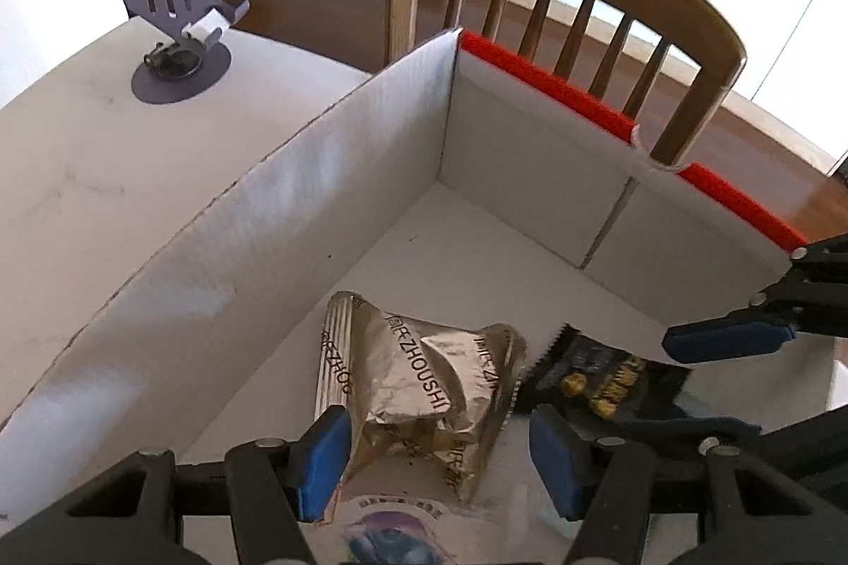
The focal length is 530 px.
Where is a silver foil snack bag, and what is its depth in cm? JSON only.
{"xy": [424, 389], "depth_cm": 20.5}
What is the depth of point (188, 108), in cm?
32.8
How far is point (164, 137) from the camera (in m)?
0.31
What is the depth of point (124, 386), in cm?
15.8
